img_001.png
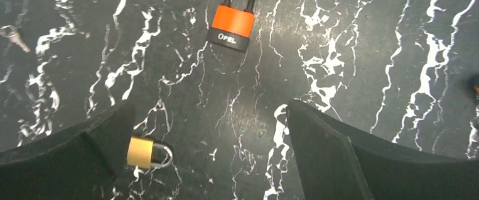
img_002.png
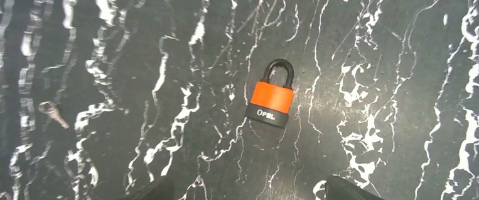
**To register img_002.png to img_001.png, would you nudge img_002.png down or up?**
up

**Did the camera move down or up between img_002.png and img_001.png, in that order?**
down

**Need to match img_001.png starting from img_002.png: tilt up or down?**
down

